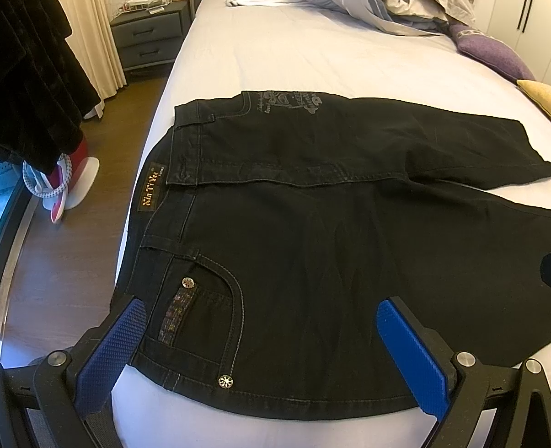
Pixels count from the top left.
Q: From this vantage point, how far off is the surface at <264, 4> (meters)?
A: The camera is 1.042m from the surface at <264, 4>.
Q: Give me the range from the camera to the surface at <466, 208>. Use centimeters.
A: It's roughly 32.0cm from the lens.
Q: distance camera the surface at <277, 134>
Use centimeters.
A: That's 37.7cm.
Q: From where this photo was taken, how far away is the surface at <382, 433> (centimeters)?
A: Estimated at 18.7cm.
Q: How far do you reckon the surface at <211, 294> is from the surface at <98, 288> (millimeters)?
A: Around 791mm.
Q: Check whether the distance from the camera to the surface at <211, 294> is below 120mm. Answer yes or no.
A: no
